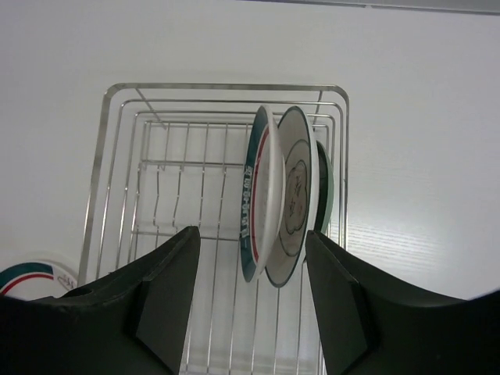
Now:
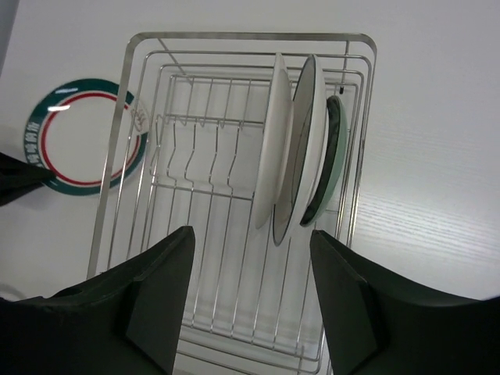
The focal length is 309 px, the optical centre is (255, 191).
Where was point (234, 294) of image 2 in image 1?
[228, 336]
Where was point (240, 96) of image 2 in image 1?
[217, 139]
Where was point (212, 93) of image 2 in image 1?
[189, 137]
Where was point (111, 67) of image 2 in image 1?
[80, 115]
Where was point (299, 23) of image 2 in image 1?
[269, 72]
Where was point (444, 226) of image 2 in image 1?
[416, 249]
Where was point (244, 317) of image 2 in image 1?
[240, 361]
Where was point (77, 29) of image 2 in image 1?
[41, 77]
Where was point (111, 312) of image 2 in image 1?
on the gripper
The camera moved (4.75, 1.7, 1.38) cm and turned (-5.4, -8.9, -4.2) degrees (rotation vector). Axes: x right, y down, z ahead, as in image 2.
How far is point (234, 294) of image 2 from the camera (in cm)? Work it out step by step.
Match in image 1: (228, 336)
Lens distortion: small
With the camera's turn undone = (228, 336) rotated by (5.4, 8.9, 4.2) degrees = (267, 301)
Shift in x = 267 - 234 = 33 px
Pixels from centre = 267 - 255 = 12 px
Depth = (focal length * move right - pixels from centre * move ahead) / shift = (309 * 4.75 - 12 * 1.38) / 33 = (1467.75 - 16.56) / 33 = 1451.19 / 33 = 44.0 cm
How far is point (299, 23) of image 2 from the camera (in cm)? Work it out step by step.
Match in image 1: (269, 72)
Lens distortion: small
With the camera's turn undone = (269, 72) rotated by (5.4, 8.9, 4.2) degrees = (330, 37)
Shift in x = 330 - 299 = 31 px
Pixels from centre = 330 - 255 = 75 px
Depth = (focal length * move right - pixels from centre * move ahead) / shift = (309 * 4.75 - 75 * 1.38) / 31 = (1467.75 - 103.5) / 31 = 1364.25 / 31 = 44.0 cm
